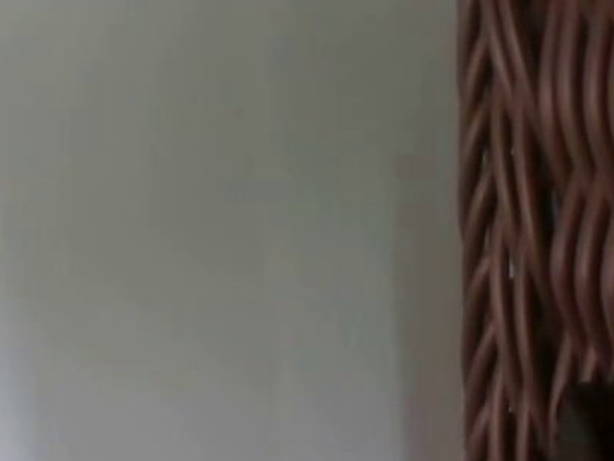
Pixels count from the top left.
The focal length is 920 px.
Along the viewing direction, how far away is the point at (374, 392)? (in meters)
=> 0.206 meters.
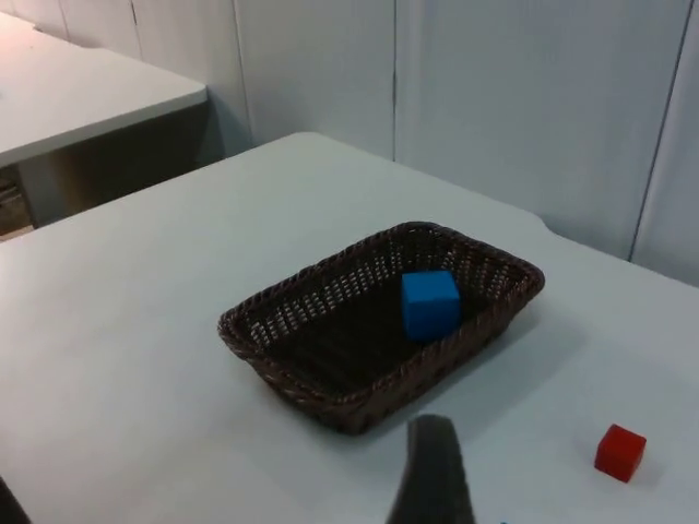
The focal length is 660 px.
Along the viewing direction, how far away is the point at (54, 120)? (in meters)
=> 1.230 meters.
